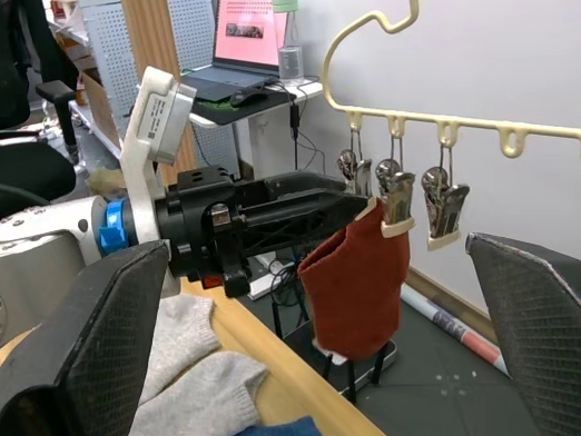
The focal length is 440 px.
ok so point (x=506, y=319) and point (x=242, y=422), which one is further away from the camera in this shot
point (x=242, y=422)
I want to know how far the laptop at (x=248, y=45) is from point (x=105, y=402).
1403 mm
Which is closest to the camera between the laptop at (x=248, y=45) and point (x=141, y=307)?
point (x=141, y=307)
the camera and point (x=116, y=283) more than 50 mm apart?
yes
Quick one: point (x=342, y=159) or point (x=105, y=402), which is farther out from the camera?
point (x=342, y=159)
What's the camera depth reading for point (x=514, y=365)?
89 mm
